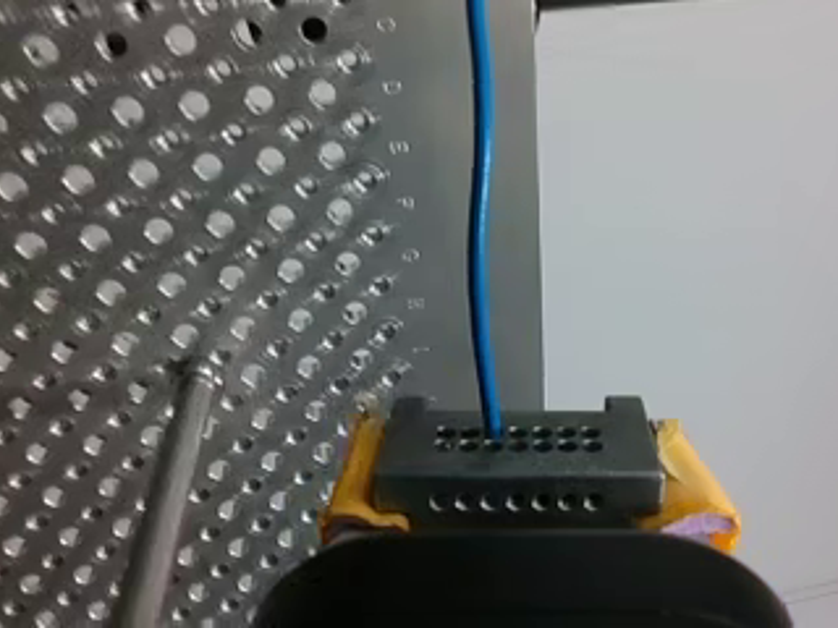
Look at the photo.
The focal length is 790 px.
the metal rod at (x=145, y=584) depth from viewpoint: 7.7 inches.
